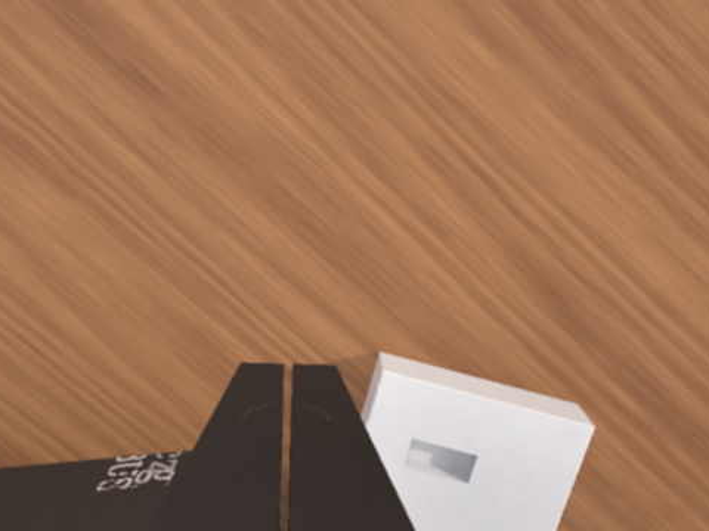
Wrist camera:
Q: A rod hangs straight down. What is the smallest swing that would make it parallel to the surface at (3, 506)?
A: 0 deg
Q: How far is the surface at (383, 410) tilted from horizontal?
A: 0 deg
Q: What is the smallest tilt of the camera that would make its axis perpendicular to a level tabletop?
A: 12 deg
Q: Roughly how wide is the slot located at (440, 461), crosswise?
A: 1 cm
